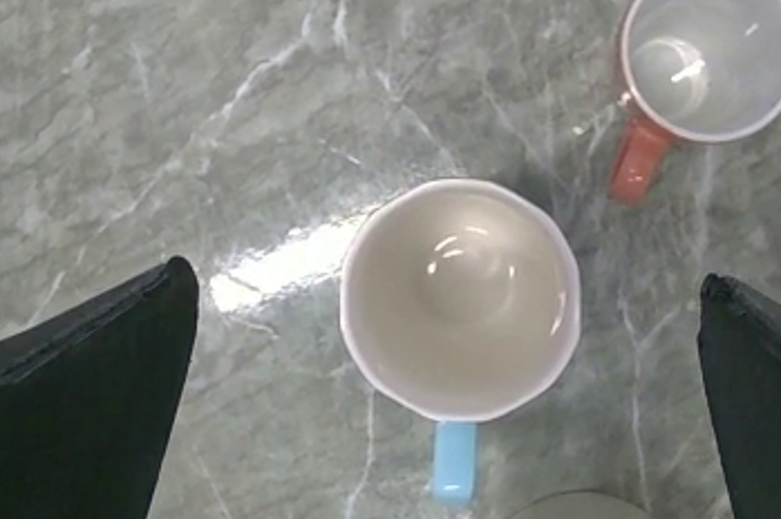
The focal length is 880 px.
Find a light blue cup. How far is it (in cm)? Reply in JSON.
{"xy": [462, 321], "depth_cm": 31.2}
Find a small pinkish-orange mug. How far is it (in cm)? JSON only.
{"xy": [710, 41], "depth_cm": 38.1}
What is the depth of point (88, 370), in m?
0.109
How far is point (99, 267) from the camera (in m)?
0.407
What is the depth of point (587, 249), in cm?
40.9
